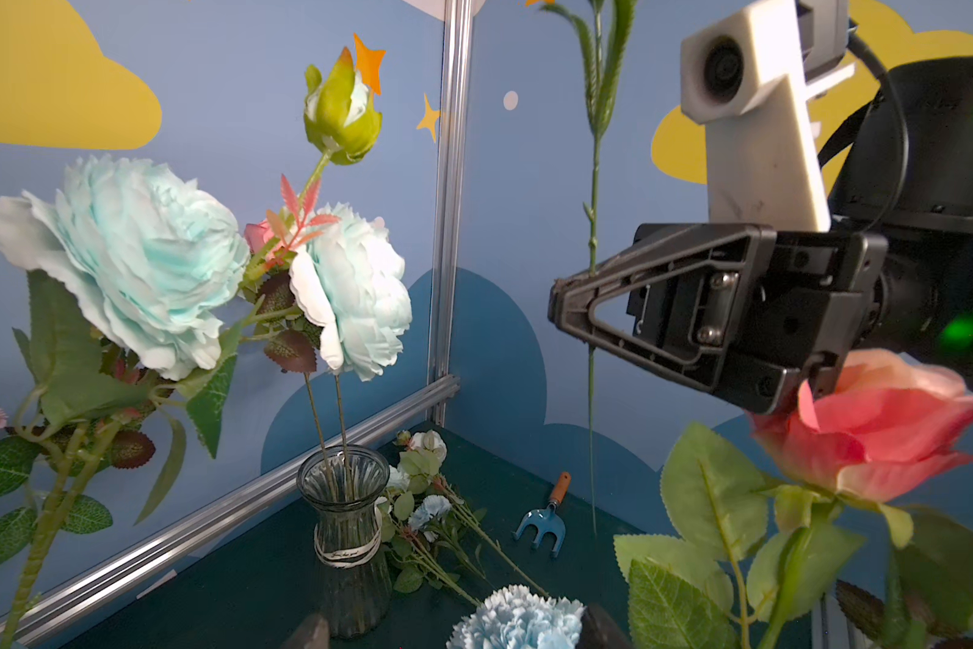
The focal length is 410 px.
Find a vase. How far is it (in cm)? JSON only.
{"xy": [340, 478], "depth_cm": 44.5}
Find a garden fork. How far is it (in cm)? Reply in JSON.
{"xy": [548, 524], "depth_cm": 66.0}
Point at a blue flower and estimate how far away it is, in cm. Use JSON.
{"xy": [137, 241], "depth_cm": 12.6}
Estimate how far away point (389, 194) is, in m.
0.624
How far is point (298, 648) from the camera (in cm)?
7.8
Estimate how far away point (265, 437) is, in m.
0.586
